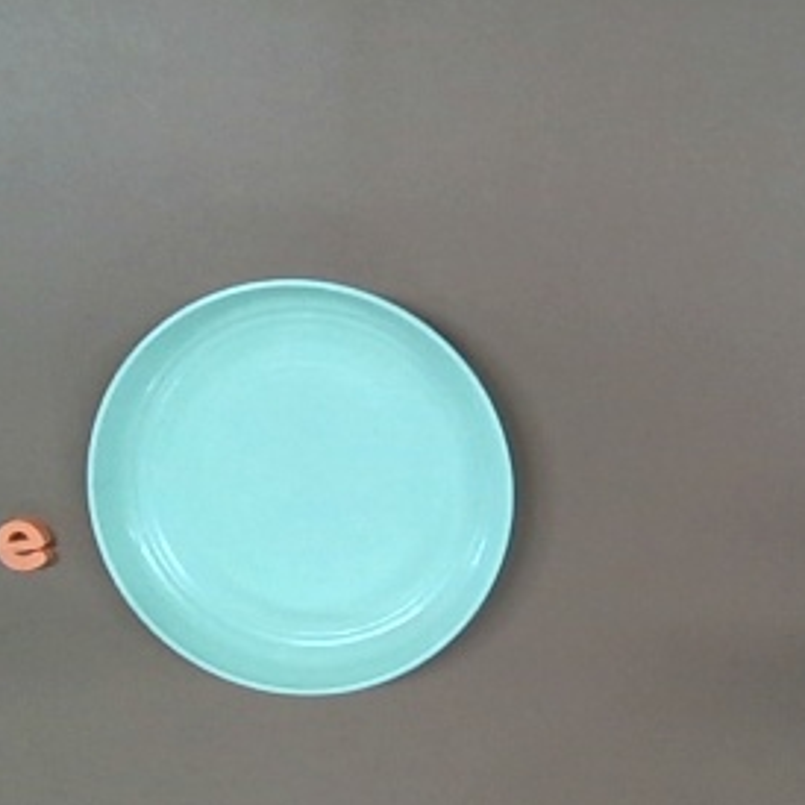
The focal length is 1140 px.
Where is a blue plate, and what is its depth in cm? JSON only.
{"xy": [301, 474], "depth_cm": 54.4}
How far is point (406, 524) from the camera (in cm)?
54.7
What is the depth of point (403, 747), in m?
0.575
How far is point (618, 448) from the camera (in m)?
0.541
